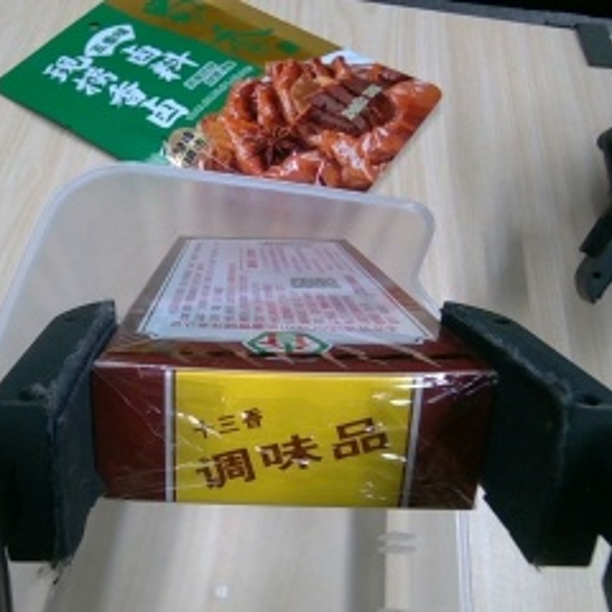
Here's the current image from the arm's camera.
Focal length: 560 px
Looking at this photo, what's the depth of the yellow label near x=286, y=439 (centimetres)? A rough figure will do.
8 centimetres

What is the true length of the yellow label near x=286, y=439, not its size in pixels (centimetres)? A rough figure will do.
3 centimetres

